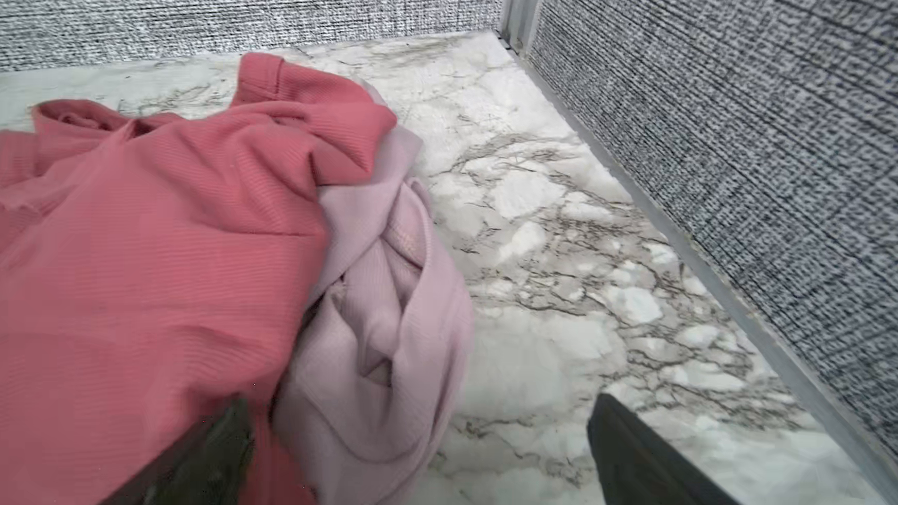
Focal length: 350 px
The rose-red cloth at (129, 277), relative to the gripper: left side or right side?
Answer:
Left.
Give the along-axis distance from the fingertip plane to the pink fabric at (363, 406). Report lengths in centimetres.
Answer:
2.4 cm.
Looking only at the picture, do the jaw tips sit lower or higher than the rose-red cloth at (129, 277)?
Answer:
Lower.
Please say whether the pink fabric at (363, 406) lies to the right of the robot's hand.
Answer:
No.
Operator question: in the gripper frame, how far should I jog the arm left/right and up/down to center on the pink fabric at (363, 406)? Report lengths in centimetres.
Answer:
Left 2.1 cm, down 3.0 cm.
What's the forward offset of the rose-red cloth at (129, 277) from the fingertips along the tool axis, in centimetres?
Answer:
2.9 cm.
